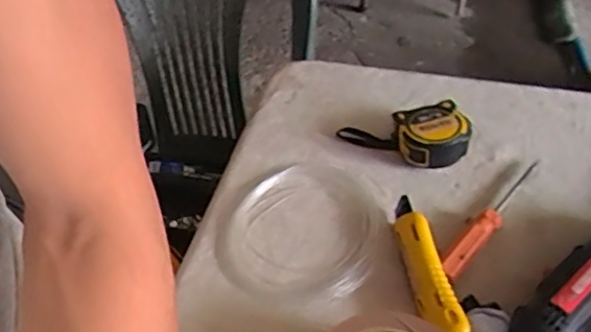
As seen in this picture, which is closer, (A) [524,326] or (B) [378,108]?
(A) [524,326]

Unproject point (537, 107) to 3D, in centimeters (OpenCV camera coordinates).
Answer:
(25.3, -6.2, 65.3)

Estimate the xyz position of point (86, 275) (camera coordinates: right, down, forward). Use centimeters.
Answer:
(-9.3, 4.9, 27.8)

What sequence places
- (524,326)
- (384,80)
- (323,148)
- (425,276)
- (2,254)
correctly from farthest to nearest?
(384,80)
(323,148)
(425,276)
(524,326)
(2,254)

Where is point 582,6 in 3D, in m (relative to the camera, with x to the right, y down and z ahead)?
(0.959, -0.533, 2.088)

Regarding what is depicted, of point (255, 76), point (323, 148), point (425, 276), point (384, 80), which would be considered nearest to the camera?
point (425, 276)

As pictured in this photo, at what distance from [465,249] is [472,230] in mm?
24

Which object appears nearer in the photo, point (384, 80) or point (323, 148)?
point (323, 148)

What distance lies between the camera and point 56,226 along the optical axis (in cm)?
27.7

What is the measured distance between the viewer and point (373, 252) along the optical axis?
56.9 centimetres

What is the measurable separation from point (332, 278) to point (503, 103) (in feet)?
0.908

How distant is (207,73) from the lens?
1.098 metres

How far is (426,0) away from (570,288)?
198.1 cm

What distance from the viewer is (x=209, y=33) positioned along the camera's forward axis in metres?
1.044

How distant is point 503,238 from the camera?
0.556m

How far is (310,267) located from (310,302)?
0.037 meters

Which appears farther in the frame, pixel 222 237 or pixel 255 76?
pixel 255 76

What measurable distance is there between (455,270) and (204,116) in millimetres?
719

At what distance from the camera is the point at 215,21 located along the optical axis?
3.360ft

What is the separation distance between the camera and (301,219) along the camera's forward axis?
1.959 ft

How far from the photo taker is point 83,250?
277 mm

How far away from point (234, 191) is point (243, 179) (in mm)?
21

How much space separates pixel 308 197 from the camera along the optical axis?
615 mm
